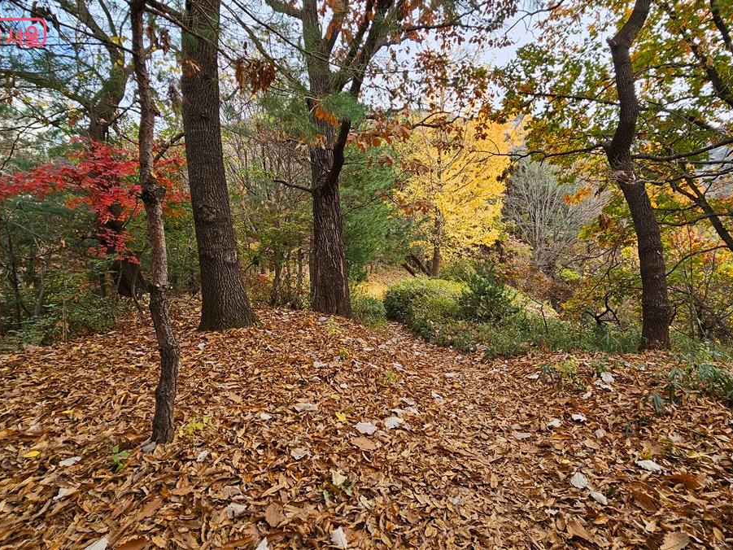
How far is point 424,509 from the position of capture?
201cm

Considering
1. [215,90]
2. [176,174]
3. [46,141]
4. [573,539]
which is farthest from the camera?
[176,174]

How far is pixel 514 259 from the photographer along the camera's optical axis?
1311 centimetres

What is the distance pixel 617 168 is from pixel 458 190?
8877 millimetres

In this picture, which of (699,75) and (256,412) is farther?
(699,75)

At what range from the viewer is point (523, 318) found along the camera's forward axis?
6461 millimetres

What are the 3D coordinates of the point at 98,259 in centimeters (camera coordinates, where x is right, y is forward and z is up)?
(-405, 568, 24)

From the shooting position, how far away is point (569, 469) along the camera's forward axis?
92.4 inches

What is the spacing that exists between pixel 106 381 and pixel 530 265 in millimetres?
12046

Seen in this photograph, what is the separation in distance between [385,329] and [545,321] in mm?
2842

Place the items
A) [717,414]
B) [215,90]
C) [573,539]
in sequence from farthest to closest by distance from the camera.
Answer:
[215,90] → [717,414] → [573,539]

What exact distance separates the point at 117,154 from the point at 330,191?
10.3ft

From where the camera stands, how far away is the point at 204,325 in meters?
4.28

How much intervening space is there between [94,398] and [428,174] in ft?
38.8

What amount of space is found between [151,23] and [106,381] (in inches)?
112

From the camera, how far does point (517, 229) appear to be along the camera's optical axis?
17.1 m

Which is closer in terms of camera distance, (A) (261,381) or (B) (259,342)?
(A) (261,381)

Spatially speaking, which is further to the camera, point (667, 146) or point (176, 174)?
point (176, 174)

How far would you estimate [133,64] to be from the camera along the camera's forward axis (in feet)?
7.07

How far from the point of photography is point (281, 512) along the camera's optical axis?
73.5 inches

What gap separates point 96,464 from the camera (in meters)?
2.21

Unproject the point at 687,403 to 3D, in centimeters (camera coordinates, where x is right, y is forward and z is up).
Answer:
(260, 260, -104)

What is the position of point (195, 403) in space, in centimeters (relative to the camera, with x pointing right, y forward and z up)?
(-128, 277, -98)
